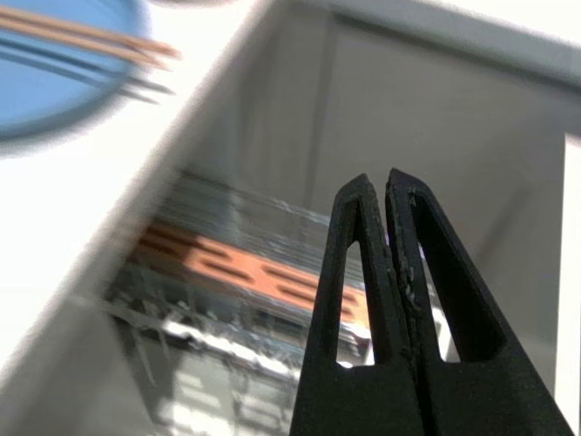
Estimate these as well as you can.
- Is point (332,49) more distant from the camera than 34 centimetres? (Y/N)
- Y
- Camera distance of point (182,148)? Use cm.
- 43.1 centimetres
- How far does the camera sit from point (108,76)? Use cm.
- 41.1 centimetres
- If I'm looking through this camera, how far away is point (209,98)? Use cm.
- 45.6 centimetres
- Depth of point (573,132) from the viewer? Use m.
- 0.609 metres
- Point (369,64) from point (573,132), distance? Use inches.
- 9.5 inches
